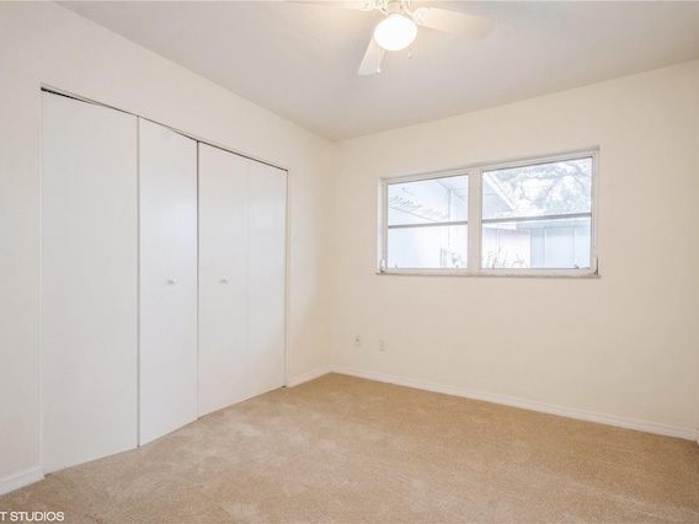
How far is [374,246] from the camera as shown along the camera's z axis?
366 centimetres

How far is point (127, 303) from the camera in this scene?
222 centimetres

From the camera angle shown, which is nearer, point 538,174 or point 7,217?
point 7,217

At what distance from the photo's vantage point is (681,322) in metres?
2.30

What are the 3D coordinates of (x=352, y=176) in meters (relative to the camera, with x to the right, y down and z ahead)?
(0.04, -0.92, 3.83)

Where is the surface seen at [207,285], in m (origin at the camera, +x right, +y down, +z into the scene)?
(-1.08, 0.18, 2.74)

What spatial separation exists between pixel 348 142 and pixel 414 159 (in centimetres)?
83

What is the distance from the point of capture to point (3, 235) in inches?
69.3

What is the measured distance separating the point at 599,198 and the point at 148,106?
3.20 m

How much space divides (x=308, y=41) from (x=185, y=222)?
1461 mm

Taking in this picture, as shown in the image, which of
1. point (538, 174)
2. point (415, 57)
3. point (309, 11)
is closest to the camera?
point (309, 11)

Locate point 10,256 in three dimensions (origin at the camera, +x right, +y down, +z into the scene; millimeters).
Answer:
(-1655, -27, 1783)

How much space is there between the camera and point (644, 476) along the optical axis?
1.86m

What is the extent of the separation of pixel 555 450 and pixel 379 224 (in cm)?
239

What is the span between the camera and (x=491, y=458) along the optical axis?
2.06m

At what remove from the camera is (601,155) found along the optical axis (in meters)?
2.56

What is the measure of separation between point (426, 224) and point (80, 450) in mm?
3057

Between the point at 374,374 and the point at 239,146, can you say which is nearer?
the point at 239,146

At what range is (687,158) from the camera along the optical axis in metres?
2.28

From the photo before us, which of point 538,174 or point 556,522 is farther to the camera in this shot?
point 538,174

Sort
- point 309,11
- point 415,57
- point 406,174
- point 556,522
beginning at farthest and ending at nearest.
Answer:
point 406,174, point 415,57, point 309,11, point 556,522

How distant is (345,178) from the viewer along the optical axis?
388cm

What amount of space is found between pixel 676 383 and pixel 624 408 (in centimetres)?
36
